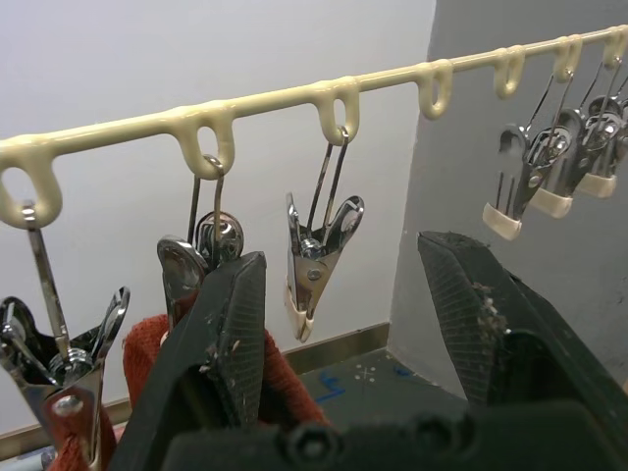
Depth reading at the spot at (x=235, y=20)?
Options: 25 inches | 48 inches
25 inches
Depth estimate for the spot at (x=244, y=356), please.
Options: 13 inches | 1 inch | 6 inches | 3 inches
3 inches
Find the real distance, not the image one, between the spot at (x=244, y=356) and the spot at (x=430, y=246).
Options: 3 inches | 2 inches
2 inches
